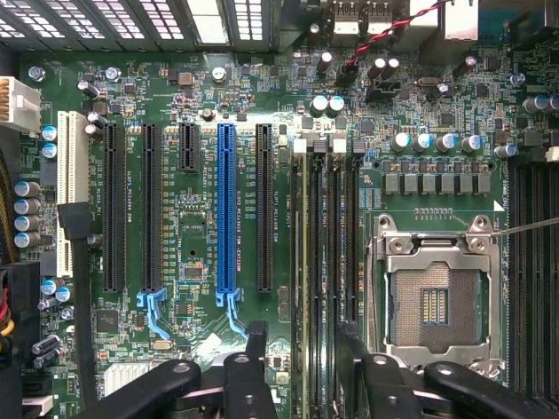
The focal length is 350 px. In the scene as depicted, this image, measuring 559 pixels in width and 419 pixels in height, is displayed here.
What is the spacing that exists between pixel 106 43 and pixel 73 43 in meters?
0.018

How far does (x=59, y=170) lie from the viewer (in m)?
0.179

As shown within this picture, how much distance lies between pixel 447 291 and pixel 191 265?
0.476 ft

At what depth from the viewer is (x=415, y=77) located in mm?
201

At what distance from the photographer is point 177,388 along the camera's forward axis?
0.086 meters

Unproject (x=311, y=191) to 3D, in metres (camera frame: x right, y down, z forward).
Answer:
(0.018, -0.010, 0.195)

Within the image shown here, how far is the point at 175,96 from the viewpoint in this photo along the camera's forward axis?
19.6cm

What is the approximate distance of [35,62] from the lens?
0.194 metres

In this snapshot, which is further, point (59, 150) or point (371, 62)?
point (371, 62)

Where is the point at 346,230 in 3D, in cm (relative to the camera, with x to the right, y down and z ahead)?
(3.7, 1.2, 19.6)

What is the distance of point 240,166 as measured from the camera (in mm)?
196

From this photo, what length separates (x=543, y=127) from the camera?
0.202m

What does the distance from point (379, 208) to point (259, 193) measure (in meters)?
0.068

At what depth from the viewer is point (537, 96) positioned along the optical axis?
19.5 centimetres

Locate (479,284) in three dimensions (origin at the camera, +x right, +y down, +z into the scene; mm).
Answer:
(114, 43, 197)

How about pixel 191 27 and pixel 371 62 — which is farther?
pixel 371 62

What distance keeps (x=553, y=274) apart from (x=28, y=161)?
0.990 feet

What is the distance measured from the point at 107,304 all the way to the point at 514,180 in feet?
0.789

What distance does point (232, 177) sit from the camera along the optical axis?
19.0 centimetres

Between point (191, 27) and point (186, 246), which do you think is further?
point (186, 246)

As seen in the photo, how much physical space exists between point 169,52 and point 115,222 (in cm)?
10.0
